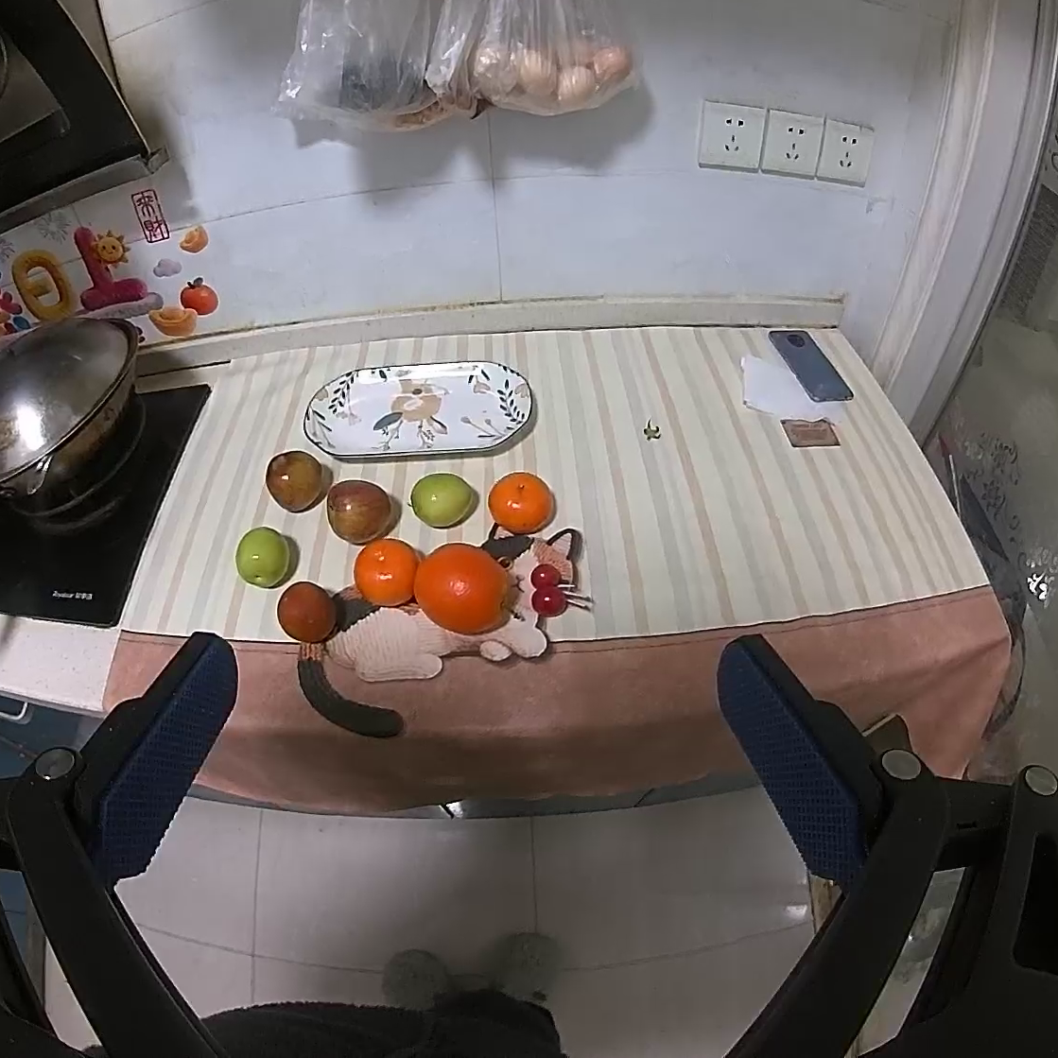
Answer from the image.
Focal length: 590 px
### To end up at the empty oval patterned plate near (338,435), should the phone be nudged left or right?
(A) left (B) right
(A) left

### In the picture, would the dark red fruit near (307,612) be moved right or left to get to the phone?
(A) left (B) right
(B) right

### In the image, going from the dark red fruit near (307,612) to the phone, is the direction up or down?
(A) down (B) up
(B) up

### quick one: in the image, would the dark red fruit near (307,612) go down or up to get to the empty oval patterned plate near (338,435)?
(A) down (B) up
(B) up

